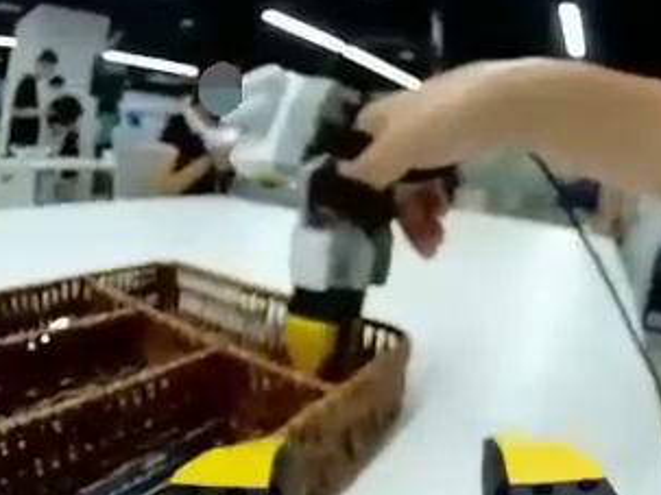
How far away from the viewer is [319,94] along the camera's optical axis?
0.879 feet

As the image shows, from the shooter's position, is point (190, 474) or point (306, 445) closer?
point (190, 474)

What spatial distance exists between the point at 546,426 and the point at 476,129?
0.21 m

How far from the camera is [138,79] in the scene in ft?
12.75

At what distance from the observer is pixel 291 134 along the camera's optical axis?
10.60 inches

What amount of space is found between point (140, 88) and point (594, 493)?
452.9 centimetres

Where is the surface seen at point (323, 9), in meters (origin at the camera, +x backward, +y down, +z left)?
(-3.961, -2.247, 0.093)

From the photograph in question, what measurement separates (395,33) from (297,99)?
4.21 metres

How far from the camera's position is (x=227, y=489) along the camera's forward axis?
0.09 meters

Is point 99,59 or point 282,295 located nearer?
point 282,295

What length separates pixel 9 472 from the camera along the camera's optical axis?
14.1 cm

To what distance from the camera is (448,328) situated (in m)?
0.48

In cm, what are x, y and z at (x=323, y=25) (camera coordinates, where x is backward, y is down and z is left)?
(-398.8, -208.9, 8.9)

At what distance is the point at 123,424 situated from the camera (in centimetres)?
19.8

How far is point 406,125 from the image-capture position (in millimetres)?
250

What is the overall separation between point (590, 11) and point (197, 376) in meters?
4.21

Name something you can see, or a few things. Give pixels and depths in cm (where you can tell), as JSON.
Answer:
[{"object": "white table", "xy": [498, 343], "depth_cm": 44.1}, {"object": "cable", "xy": [611, 288]}]

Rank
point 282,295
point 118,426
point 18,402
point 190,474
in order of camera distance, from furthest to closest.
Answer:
1. point 282,295
2. point 18,402
3. point 118,426
4. point 190,474
